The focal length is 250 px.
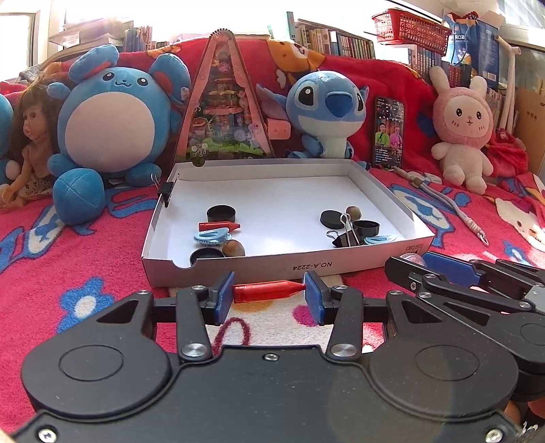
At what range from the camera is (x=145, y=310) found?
0.078 meters

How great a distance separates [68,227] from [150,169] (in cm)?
16.5

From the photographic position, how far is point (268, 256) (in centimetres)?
20.9

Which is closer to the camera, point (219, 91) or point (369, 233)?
point (369, 233)

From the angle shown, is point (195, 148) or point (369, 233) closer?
point (369, 233)

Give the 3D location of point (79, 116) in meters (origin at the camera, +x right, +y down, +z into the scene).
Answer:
(-0.280, -0.144, 0.273)

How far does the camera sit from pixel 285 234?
0.953 feet

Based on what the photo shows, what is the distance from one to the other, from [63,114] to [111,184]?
0.501 feet

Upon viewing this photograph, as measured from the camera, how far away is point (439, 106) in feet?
1.535

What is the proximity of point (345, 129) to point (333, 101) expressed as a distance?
5.8 cm

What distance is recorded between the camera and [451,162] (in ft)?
1.568

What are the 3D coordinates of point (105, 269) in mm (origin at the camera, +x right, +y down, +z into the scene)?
(-169, 57, 217)

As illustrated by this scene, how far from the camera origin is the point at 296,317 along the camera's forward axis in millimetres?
196

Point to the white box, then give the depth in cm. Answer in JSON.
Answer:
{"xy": [358, 264], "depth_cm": 23.9}

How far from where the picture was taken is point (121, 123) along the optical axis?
30.8 centimetres

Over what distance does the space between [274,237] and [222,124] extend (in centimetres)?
22.3

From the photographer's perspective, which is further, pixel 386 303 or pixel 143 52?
pixel 143 52

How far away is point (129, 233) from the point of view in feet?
0.878
